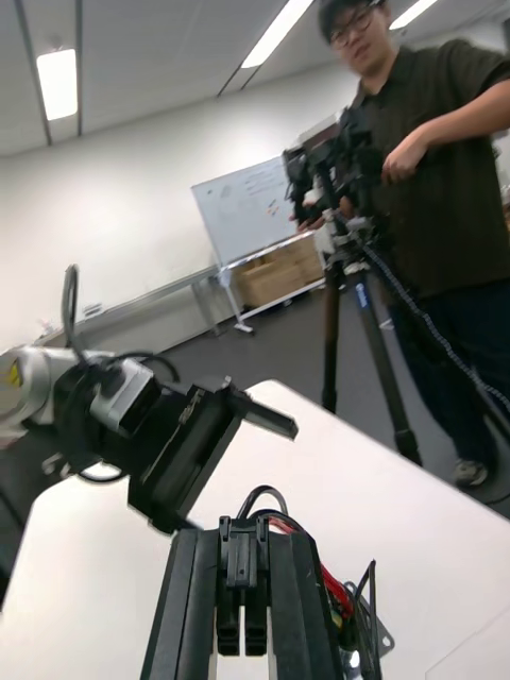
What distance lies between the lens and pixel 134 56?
3.54 meters

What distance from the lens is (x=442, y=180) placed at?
3.416 ft

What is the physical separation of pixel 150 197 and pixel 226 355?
2.13 metres

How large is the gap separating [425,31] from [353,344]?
3.85 m

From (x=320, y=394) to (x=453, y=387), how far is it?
4.486 feet

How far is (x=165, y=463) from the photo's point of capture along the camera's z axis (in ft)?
1.01

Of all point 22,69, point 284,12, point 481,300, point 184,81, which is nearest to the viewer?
point 481,300

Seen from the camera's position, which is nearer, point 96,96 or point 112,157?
point 96,96

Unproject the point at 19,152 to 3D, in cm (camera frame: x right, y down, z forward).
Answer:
(-251.1, -206.8, 452.3)

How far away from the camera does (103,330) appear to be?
4.90 m

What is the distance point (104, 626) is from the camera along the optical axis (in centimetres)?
59.8

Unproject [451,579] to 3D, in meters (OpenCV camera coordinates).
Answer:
(0.233, 0.276, 0.477)

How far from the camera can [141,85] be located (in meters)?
4.10

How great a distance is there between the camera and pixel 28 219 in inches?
179.28

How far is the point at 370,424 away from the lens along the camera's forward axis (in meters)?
2.28

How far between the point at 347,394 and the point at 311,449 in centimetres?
192.0

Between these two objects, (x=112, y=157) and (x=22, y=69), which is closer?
(x=22, y=69)

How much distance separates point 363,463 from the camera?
2.410ft

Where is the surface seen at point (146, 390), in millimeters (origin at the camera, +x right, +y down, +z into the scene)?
(-69, 33, 278)

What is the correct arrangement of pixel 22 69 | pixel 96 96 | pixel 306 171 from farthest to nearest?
1. pixel 96 96
2. pixel 22 69
3. pixel 306 171

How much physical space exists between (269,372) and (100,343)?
2429mm

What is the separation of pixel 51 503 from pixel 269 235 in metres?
4.16
